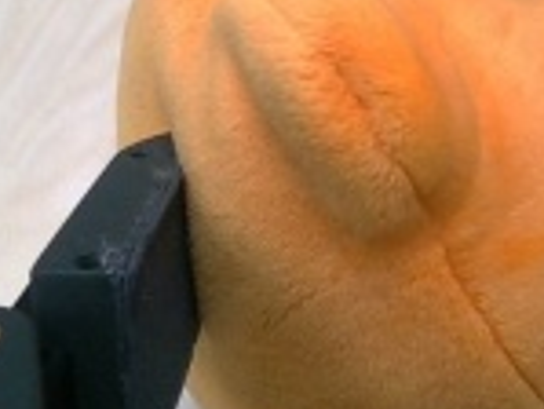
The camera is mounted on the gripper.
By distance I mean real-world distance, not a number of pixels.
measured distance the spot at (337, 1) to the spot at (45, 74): 8.1 inches
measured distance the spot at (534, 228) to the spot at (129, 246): 1.6 inches
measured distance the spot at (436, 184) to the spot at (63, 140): 7.4 inches
